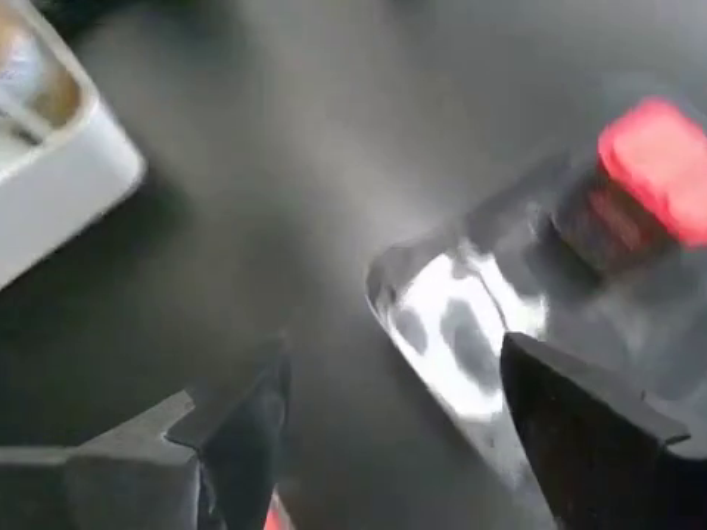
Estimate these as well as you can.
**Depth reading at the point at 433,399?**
Roughly 29.9cm.

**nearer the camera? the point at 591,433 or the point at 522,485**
The point at 591,433.

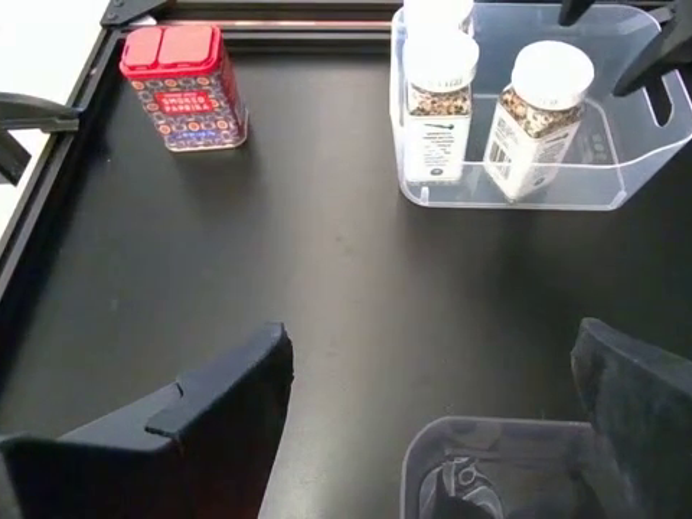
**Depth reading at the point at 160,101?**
Roughly 35.7cm.

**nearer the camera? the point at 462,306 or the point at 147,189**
The point at 462,306.

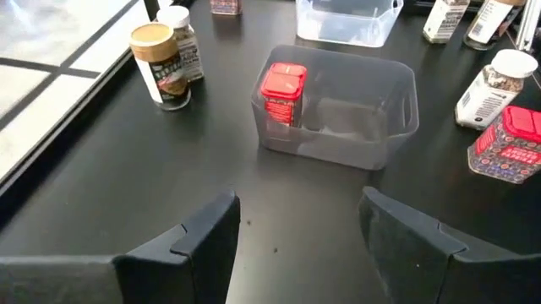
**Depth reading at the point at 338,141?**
Roughly 33.0cm.

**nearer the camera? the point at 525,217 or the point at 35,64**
The point at 525,217.

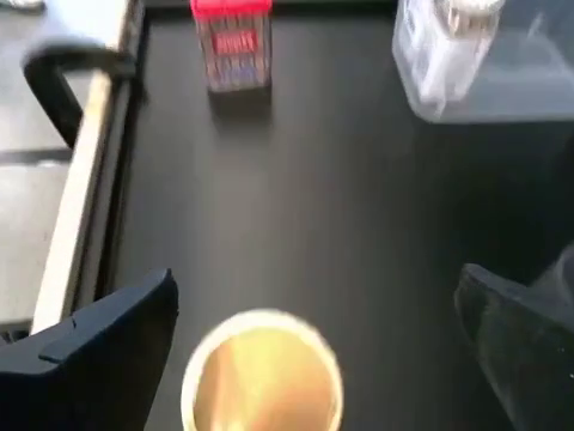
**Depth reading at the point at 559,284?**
Roughly 19.7cm.

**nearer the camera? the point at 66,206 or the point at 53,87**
The point at 66,206.

